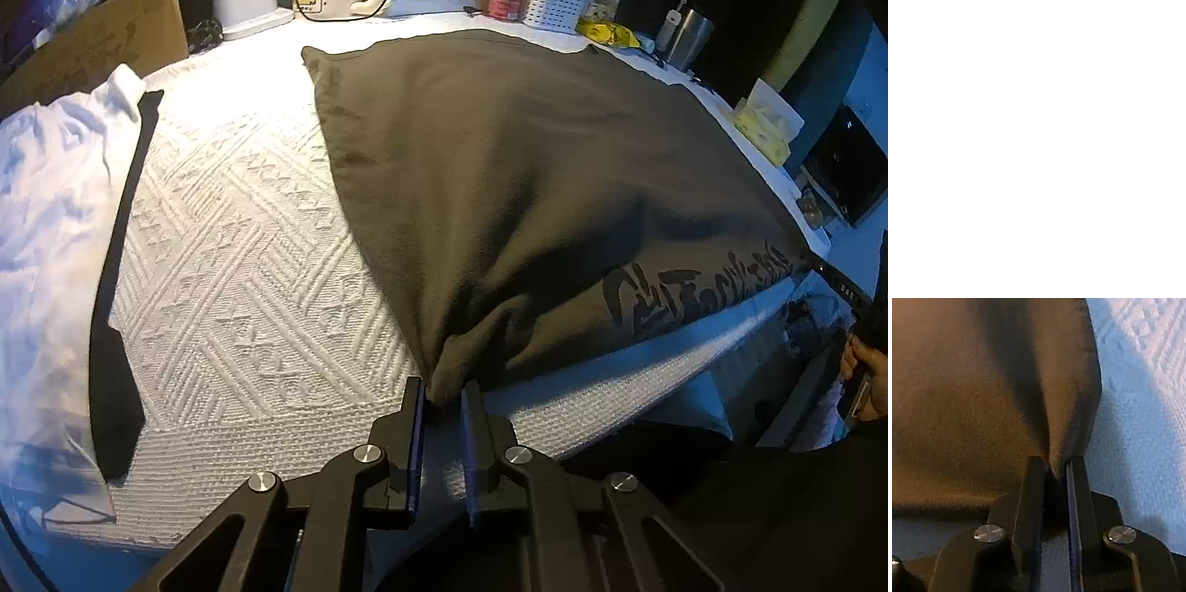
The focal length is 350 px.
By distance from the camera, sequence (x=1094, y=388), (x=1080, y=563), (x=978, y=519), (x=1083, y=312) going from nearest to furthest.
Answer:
(x=1080, y=563)
(x=978, y=519)
(x=1094, y=388)
(x=1083, y=312)

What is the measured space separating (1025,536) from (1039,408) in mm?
80

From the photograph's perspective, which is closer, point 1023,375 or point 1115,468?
point 1115,468

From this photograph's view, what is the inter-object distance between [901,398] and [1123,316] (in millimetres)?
133

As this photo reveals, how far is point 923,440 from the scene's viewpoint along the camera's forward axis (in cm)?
15.2

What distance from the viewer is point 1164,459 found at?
13.6 cm

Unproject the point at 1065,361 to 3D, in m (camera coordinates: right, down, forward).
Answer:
(0.013, -0.040, 0.164)

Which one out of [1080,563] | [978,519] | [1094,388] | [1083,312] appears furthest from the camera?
[1083,312]

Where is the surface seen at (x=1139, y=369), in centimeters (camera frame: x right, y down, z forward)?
(5.0, -3.7, 16.5)

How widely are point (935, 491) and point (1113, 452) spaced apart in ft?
0.244

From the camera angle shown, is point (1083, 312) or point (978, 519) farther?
point (1083, 312)

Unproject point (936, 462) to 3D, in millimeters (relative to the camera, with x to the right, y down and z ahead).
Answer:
(-44, 8, 145)

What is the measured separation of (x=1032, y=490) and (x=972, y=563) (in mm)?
32

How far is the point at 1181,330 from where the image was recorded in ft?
0.580

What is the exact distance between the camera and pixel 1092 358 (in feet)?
0.537

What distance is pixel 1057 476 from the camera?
126 millimetres

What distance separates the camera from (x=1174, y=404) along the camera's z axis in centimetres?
15.0

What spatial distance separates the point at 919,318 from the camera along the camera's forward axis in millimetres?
204

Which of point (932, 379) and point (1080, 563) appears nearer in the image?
point (1080, 563)

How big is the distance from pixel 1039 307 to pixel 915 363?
8.0cm

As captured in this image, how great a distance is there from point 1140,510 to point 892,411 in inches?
4.88

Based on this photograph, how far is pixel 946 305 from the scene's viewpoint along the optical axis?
206mm

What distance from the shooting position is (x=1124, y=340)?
0.178 m
